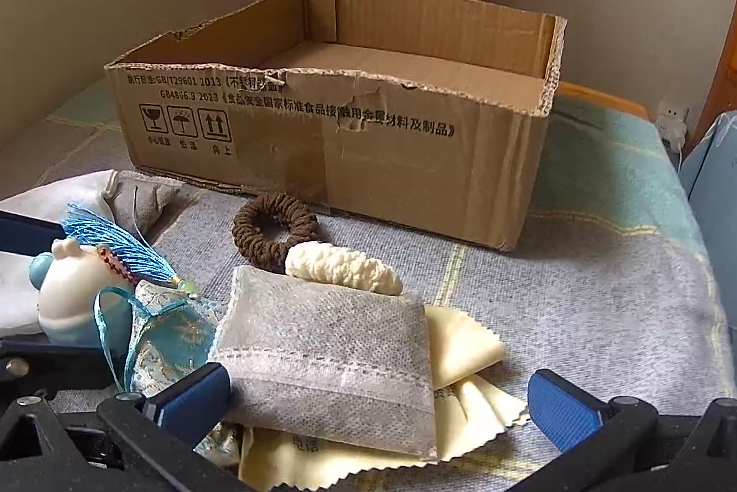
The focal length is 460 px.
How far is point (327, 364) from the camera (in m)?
0.147
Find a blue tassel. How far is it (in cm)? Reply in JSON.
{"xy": [83, 225], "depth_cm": 20.1}
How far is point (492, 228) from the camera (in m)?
0.214
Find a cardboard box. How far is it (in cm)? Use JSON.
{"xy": [394, 106], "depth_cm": 19.0}
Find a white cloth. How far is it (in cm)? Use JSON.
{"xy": [7, 298], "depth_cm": 18.5}
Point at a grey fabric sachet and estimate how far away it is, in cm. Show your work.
Position in the image: (328, 362)
Edge pixels: (215, 338), (431, 378)
Apparent size = sqrt((431 - 215)^2 + (378 - 338)^2) = 220 px
Real size ≈ 7.6 cm
Depth = focal length * real size / apparent size = 460 * 7.6 / 220 = 15.9 cm
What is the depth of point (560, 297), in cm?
20.7
